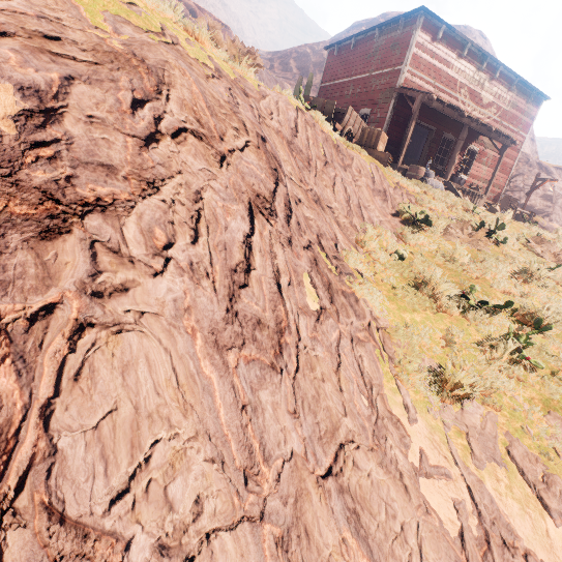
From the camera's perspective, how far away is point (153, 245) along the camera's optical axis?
77.0 inches

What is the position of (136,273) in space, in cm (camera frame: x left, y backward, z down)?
(76, -180, -4)

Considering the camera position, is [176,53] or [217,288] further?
[176,53]

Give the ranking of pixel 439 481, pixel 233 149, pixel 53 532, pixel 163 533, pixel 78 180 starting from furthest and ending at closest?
pixel 233 149
pixel 439 481
pixel 78 180
pixel 163 533
pixel 53 532

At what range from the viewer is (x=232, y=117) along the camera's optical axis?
368 centimetres

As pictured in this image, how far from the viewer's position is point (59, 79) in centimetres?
220

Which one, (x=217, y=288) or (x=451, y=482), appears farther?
(x=451, y=482)

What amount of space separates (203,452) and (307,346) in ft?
4.31

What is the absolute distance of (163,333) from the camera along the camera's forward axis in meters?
1.77

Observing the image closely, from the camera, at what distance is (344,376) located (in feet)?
9.60

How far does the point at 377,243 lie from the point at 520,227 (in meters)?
7.93

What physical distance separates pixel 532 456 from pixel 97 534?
3.68 metres

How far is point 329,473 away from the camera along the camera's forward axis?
223 centimetres

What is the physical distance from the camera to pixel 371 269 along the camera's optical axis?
17.1 feet

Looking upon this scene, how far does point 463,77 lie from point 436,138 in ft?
9.62

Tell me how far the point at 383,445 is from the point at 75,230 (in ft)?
8.74

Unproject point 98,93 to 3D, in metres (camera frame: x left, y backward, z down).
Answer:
(1.25, -2.36, -1.29)

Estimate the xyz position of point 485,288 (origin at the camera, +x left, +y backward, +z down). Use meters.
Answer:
(-3.78, -5.88, 0.13)

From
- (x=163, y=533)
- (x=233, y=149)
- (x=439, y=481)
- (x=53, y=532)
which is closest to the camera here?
(x=53, y=532)

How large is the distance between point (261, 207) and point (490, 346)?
3.51 meters

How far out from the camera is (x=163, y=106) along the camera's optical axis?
8.88 ft

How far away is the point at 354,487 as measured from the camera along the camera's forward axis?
232cm

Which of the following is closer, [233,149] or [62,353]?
[62,353]
